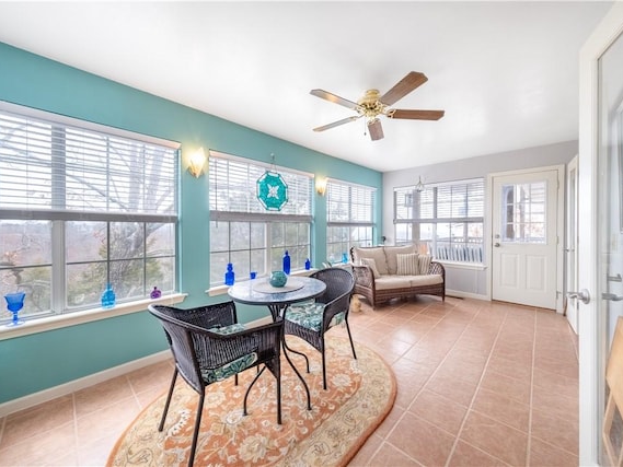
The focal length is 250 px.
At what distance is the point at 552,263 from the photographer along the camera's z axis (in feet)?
12.2

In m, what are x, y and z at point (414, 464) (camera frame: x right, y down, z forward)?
(0.55, 1.23, 1.34)

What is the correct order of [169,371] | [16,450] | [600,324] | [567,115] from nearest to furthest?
[600,324] → [16,450] → [169,371] → [567,115]

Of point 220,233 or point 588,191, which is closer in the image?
point 588,191

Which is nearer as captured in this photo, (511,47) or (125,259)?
(511,47)

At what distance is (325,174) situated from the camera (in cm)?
416

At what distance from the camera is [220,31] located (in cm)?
159

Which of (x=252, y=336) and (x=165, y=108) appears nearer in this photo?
(x=252, y=336)

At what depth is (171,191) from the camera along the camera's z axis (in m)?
2.53

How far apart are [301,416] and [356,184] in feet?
12.9

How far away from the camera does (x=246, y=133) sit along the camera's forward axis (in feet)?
10.1

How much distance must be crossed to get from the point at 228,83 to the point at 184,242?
5.05ft

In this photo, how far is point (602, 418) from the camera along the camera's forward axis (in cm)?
106

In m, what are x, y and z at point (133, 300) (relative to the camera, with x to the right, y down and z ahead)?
(-1.63, 0.61, 2.32)

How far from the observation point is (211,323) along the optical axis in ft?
6.32

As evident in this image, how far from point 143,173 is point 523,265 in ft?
17.3

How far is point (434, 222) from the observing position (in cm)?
489

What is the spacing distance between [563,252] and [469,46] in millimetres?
3551

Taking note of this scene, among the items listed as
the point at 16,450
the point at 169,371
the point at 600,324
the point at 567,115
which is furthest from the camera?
the point at 567,115

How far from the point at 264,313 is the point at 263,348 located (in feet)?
5.61

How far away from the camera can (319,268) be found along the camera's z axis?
4.03 m

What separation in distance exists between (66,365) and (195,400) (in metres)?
1.06

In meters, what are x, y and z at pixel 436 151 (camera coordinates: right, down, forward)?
(2.01, -1.32, 4.05)
